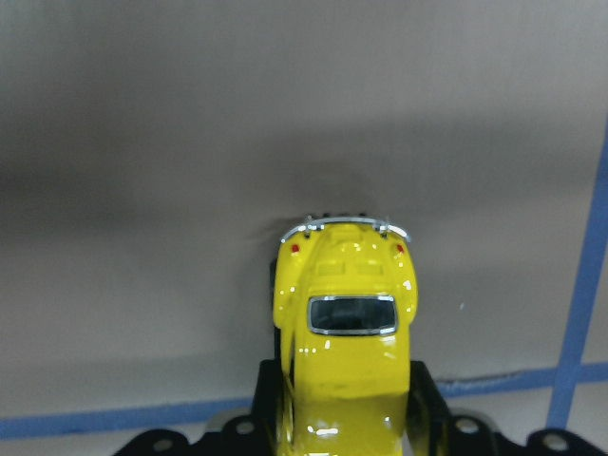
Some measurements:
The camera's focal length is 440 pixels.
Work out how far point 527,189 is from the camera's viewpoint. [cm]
16.1 centimetres.
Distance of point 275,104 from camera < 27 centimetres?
Yep.
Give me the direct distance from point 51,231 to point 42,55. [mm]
57 millimetres.
